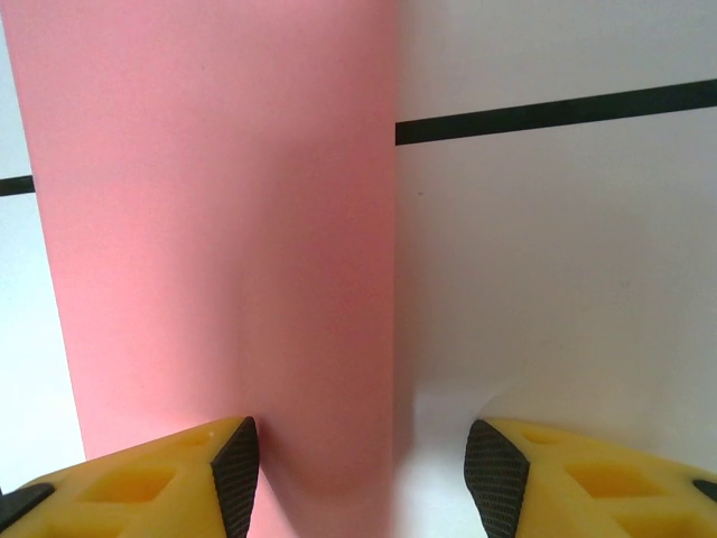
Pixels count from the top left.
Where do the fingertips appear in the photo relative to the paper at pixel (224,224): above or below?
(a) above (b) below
b
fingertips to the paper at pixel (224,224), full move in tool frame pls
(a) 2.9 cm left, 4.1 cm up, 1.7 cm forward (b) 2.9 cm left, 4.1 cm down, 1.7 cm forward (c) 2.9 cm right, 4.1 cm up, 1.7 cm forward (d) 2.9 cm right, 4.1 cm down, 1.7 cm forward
a
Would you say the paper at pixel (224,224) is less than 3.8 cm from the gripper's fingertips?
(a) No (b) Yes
a
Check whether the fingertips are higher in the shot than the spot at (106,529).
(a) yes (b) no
a
